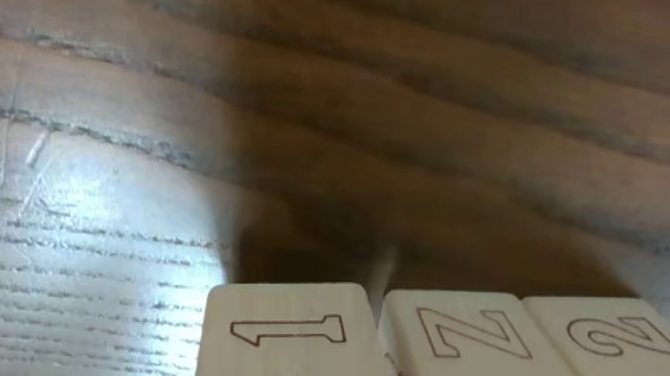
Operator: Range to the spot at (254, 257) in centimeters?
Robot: 11.2 cm
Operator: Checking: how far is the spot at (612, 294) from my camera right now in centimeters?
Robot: 12.7 cm
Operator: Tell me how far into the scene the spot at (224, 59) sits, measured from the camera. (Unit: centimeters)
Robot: 9.7 cm
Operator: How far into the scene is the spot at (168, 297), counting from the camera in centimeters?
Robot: 11.4 cm
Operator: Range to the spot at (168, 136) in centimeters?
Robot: 10.1 cm
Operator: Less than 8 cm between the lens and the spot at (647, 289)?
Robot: no
